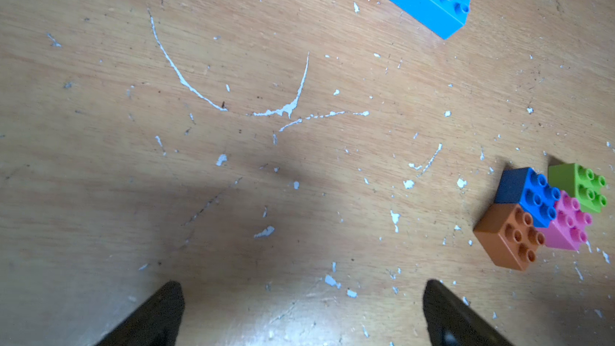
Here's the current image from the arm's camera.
### If you had to move the orange brick @ (510, 239) by hand to line it up with the gripper, which sideways direction in the image would you move it?
left

### Please state whether the orange brick @ (510, 239) is down or up from the green brick @ (573, 178) in the image frame.
down

### Which way do you shift the gripper sideways to widen the gap between it and the green brick @ (573, 178)?
left

